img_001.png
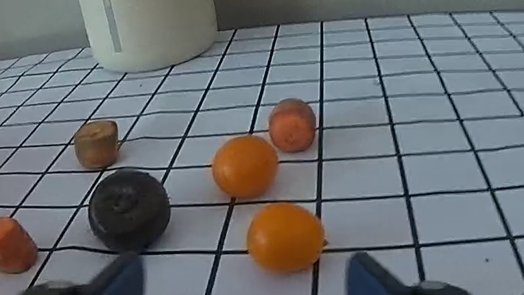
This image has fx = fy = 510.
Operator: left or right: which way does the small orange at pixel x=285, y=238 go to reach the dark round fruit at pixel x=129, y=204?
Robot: left
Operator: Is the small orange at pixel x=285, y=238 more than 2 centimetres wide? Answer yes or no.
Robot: yes
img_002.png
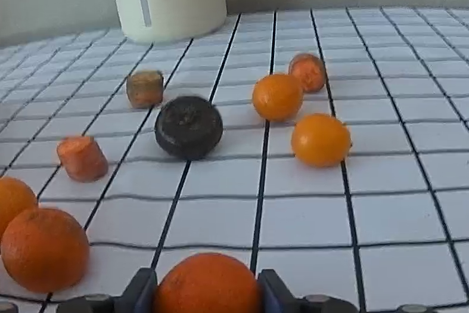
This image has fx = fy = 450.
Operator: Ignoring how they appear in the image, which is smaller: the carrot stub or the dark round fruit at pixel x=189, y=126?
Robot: the carrot stub
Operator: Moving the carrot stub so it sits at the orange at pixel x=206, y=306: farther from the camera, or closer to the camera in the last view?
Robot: closer
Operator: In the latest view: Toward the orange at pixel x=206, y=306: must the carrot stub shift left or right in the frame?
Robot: right
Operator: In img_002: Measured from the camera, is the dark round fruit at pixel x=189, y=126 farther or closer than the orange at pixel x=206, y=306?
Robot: farther
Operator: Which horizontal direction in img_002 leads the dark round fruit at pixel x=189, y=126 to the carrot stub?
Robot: left
